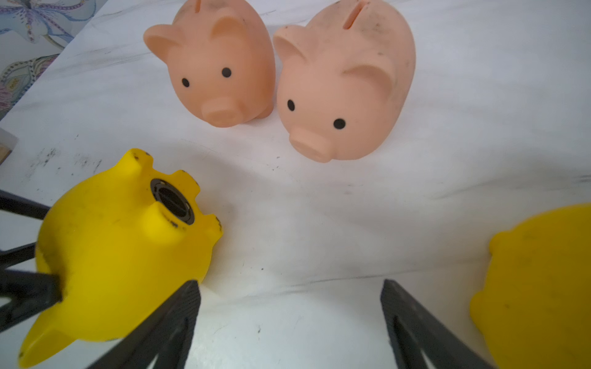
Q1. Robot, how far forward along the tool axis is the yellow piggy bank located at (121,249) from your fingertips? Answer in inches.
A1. Roughly 1 in.

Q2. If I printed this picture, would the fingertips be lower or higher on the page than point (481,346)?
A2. The fingertips are higher in the picture.

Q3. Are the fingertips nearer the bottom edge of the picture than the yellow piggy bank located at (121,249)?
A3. Yes.

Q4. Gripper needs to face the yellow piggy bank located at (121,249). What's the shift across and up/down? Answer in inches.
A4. Translate 4 in left and 0 in up.

